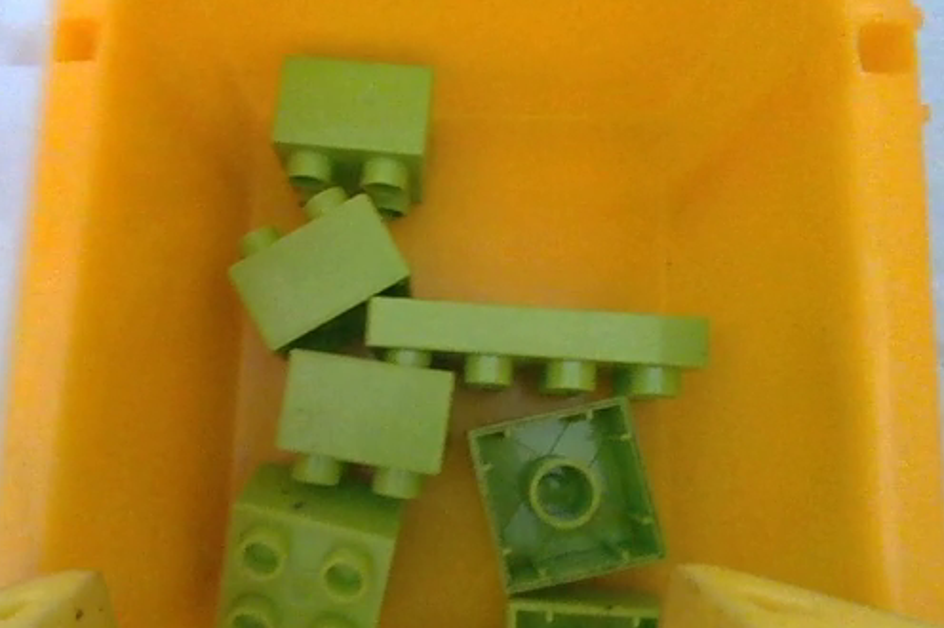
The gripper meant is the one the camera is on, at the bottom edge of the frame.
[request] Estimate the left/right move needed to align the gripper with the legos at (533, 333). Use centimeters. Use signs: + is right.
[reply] +2.9
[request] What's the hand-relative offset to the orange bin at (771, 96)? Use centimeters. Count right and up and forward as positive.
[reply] (+6.3, +5.3, +5.6)
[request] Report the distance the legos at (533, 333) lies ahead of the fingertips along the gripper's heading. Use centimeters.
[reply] 5.8
